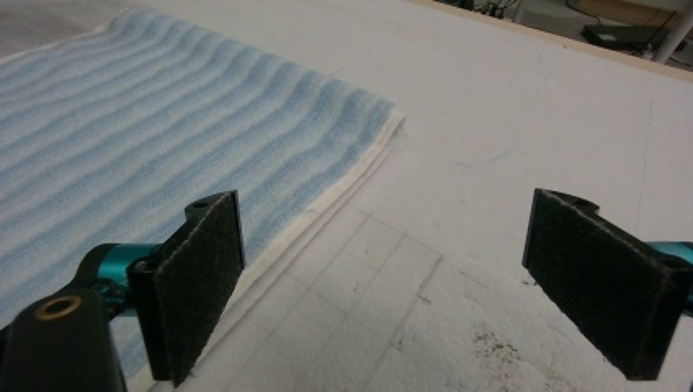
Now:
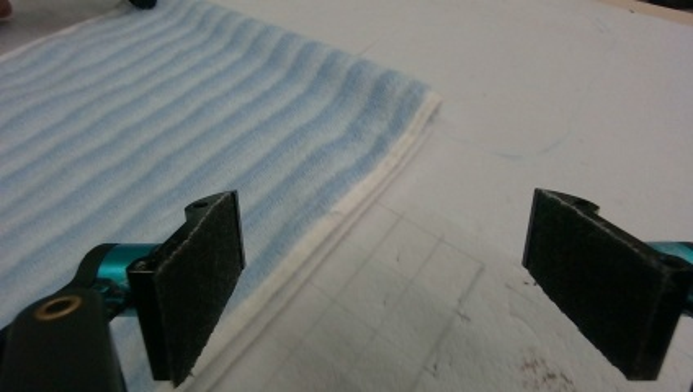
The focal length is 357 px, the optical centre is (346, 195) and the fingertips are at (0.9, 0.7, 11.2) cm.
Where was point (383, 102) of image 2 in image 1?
[353, 117]
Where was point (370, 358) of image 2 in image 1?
[342, 337]
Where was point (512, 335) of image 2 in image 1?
[466, 314]
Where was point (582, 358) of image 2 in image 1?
[525, 330]
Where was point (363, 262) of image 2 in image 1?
[335, 254]
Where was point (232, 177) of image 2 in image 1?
[214, 180]
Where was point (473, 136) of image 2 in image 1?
[432, 147]
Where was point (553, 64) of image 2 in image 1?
[500, 88]
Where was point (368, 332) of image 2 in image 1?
[340, 315]
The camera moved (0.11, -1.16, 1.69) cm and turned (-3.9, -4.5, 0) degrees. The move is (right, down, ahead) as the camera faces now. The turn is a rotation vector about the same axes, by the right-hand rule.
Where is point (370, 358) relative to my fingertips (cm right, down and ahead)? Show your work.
In image 1: (342, 337)
Lens distortion: small
With the camera's turn undone = (342, 337) rotated by (3.9, 4.5, 0) degrees = (370, 310)
Shift in y = 310 - 358 = -48 px
Pixels from centre = 310 - 195 = 115 px
Depth = (focal length * move down - pixels from centre * move ahead) / shift = (357 * (-1.16) - 115 * 1.69) / (-48) = (-414.12 - 194.35) / (-48) = -608.47 / (-48) = 12.7 cm
Right of the camera = (x - centre x) * depth / focal length = (370 - 346) * 12.7 / 357 = 0.9 cm
Down from the camera = (y - centre y) * depth / focal length = (358 - 195) * 12.7 / 357 = 5.8 cm
From the fingertips = (right, down, depth) - fingertips = (0.9, 5.8, 12.7) - (0.9, 0.7, 11.2) = (0.0, 5.1, 1.5) cm
If I closed now, would that point be between the fingertips? no
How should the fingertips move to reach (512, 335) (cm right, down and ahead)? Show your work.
In image 1: (466, 314)
Lens distortion: small
With the camera's turn undone = (466, 314) rotated by (3.9, 4.5, 0) degrees = (495, 291)
Shift in y = 291 - 335 = -44 px
Pixels from centre = 291 - 195 = 96 px
Depth = (focal length * move down - pixels from centre * move ahead) / shift = (357 * (-1.16) - 96 * 1.69) / (-44) = (-414.12 - 162.24) / (-44) = -576.36 / (-44) = 13.1 cm
Right of the camera = (x - centre x) * depth / focal length = (512 - 346) * 13.1 / 357 = 6.1 cm
Down from the camera = (y - centre y) * depth / focal length = (335 - 195) * 13.1 / 357 = 5.1 cm
From the fingertips = (right, down, depth) - fingertips = (6.1, 5.1, 13.1) - (0.9, 0.7, 11.2) = (5.2, 4.4, 1.9) cm
If I closed now, would that point be between the fingertips? no
